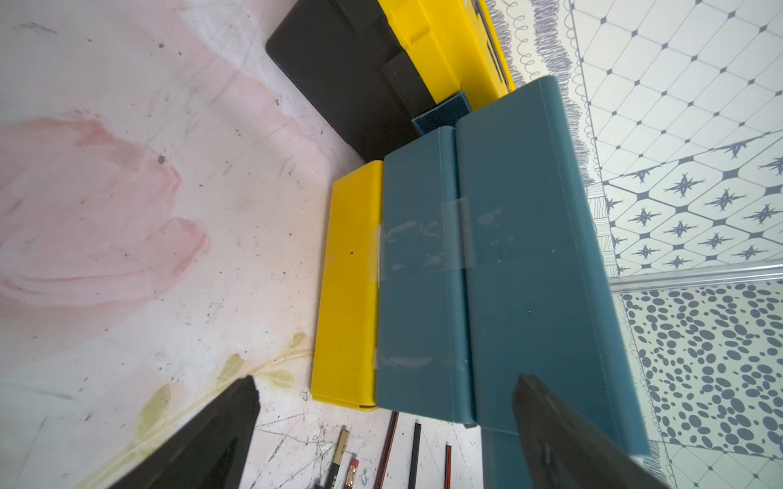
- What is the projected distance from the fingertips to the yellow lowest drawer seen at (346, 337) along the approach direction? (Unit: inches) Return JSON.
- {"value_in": 4.3}
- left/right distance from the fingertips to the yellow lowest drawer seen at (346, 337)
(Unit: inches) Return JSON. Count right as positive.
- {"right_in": -1.3}
